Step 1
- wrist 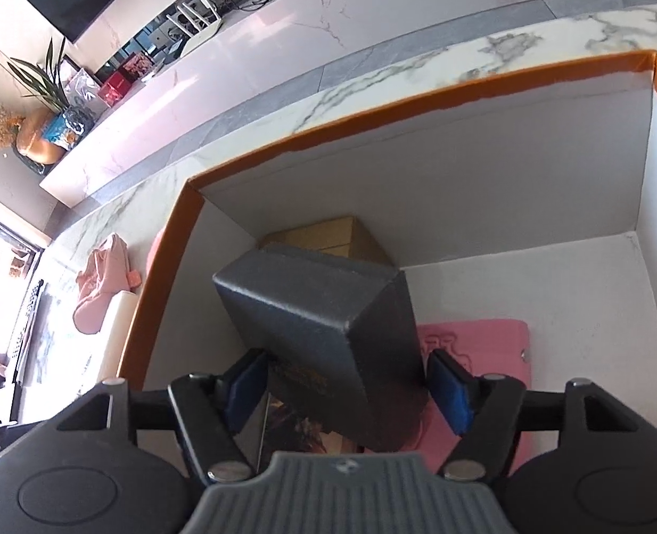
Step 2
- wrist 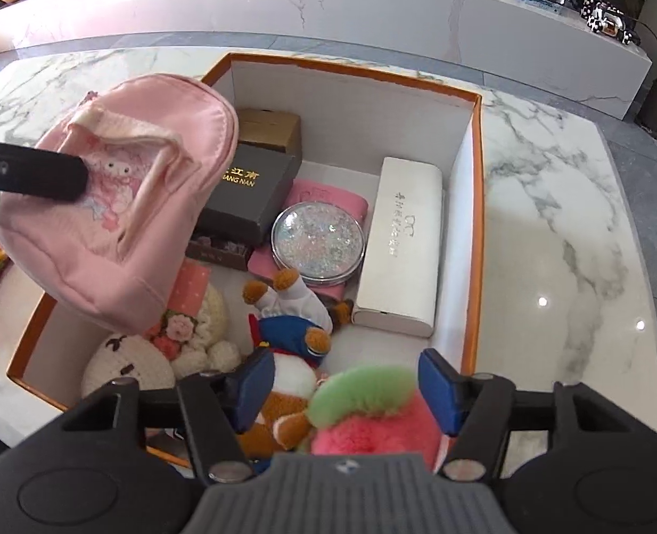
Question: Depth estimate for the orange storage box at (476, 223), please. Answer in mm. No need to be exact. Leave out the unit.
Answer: 215

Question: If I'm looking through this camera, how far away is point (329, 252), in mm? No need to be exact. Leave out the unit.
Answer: 291

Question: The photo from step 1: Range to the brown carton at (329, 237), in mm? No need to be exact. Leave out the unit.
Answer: 197

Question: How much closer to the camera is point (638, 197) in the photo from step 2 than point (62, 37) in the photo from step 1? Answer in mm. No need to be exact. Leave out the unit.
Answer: 407

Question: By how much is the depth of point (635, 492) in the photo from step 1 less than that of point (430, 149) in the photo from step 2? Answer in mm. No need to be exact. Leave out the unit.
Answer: 293

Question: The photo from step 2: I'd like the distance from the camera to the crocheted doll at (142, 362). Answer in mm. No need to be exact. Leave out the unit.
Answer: 197

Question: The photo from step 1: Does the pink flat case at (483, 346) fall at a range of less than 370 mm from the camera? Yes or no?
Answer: Yes

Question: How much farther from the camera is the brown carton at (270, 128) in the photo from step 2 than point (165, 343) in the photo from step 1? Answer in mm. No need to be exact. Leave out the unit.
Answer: 162

